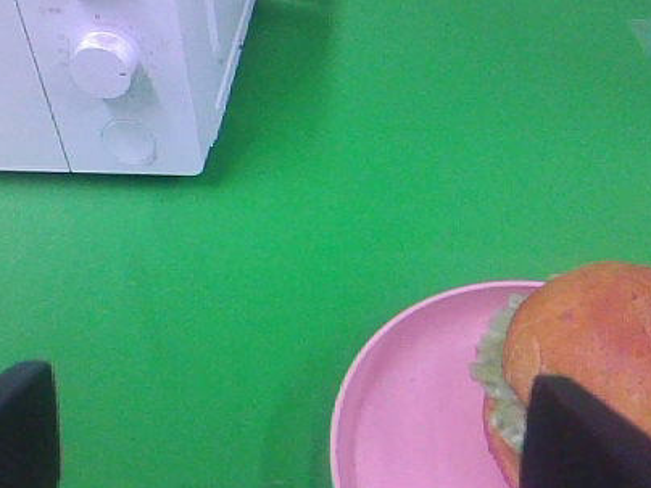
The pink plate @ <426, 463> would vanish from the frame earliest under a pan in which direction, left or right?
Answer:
left
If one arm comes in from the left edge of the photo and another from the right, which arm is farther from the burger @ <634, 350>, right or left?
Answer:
left
